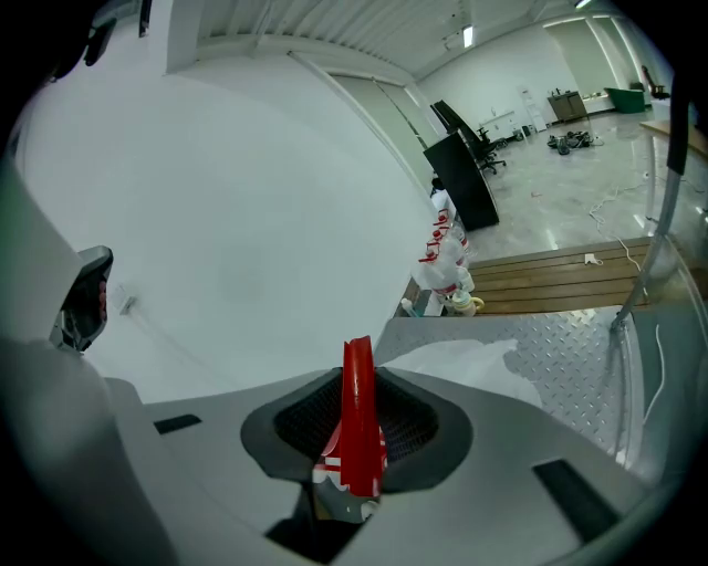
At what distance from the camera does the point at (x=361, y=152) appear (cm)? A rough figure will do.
~103 cm

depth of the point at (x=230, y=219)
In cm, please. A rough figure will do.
~55 cm

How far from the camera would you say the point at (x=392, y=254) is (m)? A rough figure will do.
~1.10 m

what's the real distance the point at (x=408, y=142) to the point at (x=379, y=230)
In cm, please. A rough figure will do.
~213 cm

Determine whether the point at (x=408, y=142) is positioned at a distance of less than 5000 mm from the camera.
yes

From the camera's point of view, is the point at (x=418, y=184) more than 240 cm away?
no

